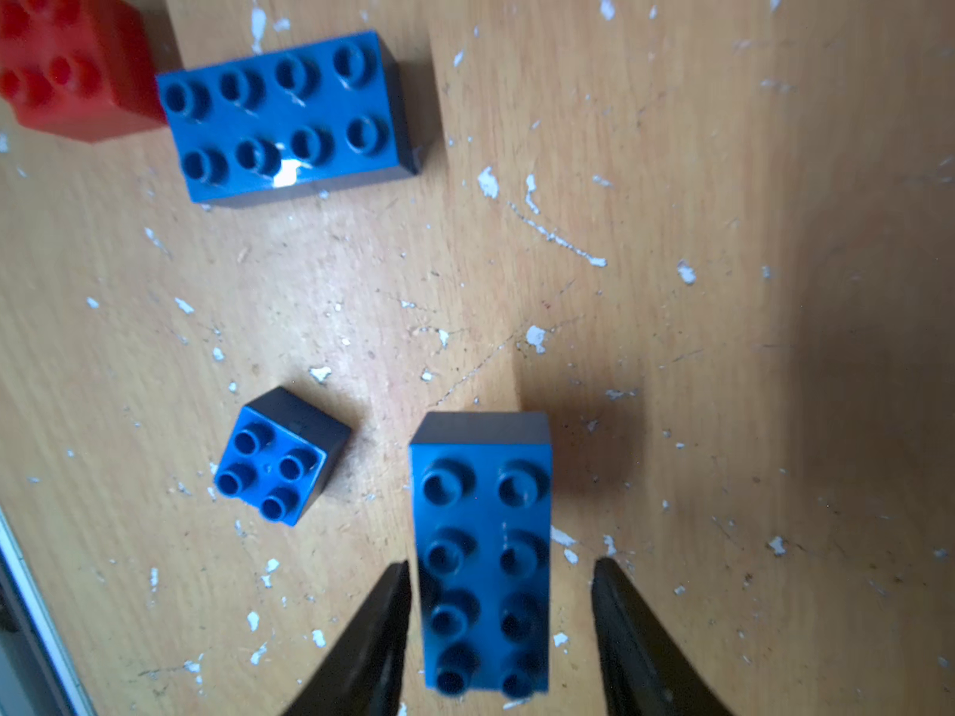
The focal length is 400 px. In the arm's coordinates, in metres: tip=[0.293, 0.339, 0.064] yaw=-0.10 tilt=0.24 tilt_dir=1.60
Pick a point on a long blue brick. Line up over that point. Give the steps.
Long blue brick: pixel (480, 496)
Spot straight below the gripper: (493, 583)
Gap right in the picture ≈ -0.003 m
Gap up in the picture ≈ 0.023 m
Picture right, in the arm's axes = (cos(yaw), sin(yaw)) = (cos(-0.10), sin(-0.10)) = (0.995, -0.100)
Picture up, in the arm's axes = (-sin(yaw), cos(yaw)) = (0.100, 0.995)
Move = gap right × picture right + gap up × picture up = -0.003 × (0.995, -0.100) + 0.023 × (0.100, 0.995) = (-0.001, 0.023) m
New position = tip + move = (0.293, 0.339) + (-0.001, 0.023) = (0.292, 0.362) m
Length of the move = √((-0.001)² + 0.023²) = 0.023 m
Lined up before moving (within 0.02 m)? 0.023 ≥ 0.02, so no
